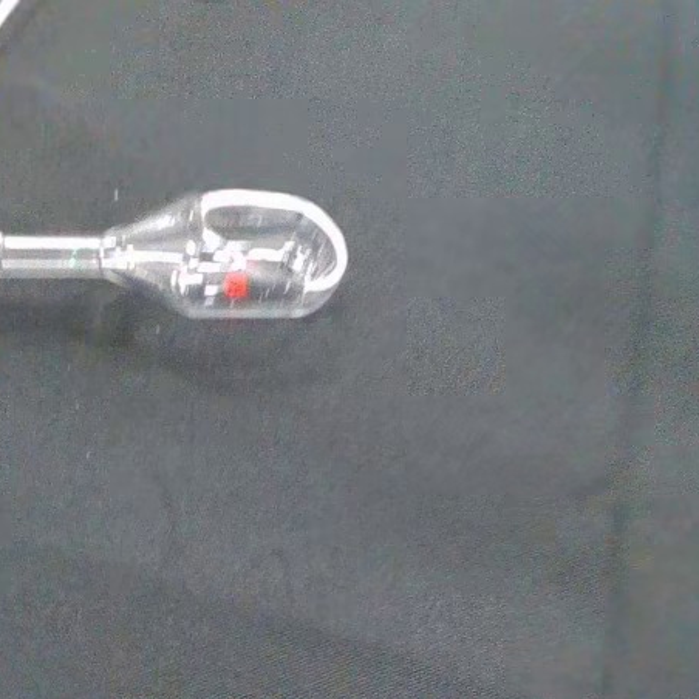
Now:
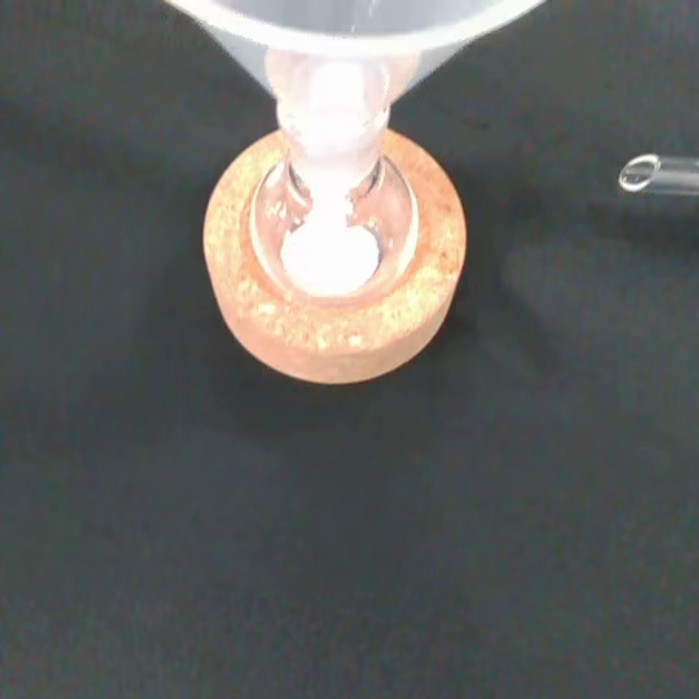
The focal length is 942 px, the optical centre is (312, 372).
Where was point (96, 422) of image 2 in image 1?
out of view
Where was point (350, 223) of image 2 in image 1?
out of view
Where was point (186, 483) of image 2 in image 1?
out of view
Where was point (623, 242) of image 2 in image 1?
out of view
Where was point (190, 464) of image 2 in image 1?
out of view
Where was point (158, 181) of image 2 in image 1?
out of view
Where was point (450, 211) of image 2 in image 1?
out of view
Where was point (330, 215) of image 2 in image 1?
out of view
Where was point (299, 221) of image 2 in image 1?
out of view
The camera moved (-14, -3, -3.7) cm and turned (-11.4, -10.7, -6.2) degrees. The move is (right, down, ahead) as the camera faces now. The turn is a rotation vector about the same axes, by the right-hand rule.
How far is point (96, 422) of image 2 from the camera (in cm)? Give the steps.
Match in image 1: out of view, so can't triangulate
Estimated depth: about 29.4 cm
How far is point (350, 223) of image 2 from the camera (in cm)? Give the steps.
Match in image 1: out of view, so can't triangulate
Estimated depth: about 27.0 cm
